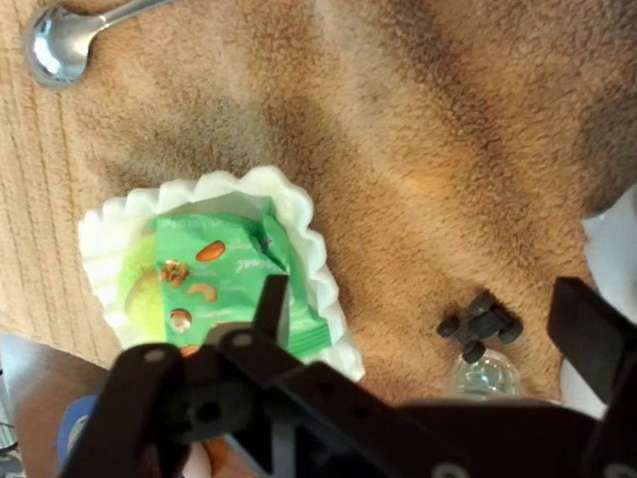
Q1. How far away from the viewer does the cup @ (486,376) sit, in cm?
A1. 24.5

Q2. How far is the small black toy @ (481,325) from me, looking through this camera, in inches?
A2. 9.5

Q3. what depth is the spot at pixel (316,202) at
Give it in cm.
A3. 25.2

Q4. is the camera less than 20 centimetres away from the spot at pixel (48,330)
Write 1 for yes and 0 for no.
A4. 0

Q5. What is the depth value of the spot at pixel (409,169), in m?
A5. 0.229

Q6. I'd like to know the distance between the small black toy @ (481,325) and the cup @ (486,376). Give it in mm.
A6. 28

